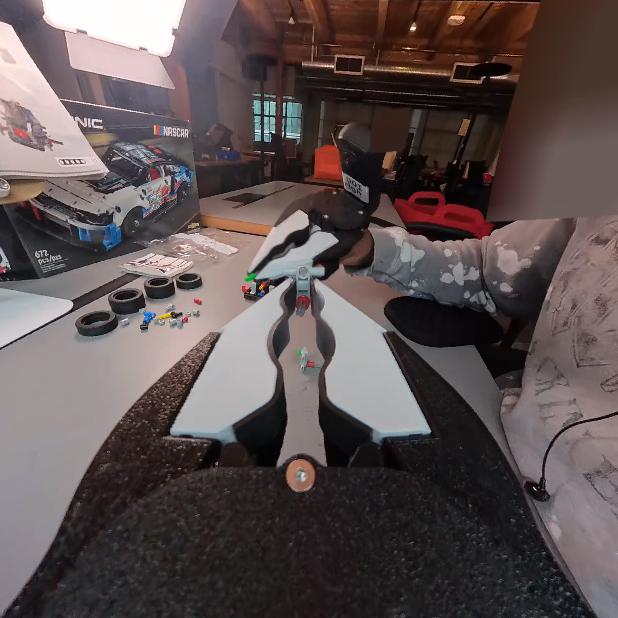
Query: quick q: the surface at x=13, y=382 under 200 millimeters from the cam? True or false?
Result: False.
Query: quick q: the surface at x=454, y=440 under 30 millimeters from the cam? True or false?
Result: False.
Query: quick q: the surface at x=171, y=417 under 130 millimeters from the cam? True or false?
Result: True.
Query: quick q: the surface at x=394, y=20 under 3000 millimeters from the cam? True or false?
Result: False.
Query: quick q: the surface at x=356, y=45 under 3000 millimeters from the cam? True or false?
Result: False.
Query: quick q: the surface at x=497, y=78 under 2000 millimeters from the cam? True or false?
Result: False.
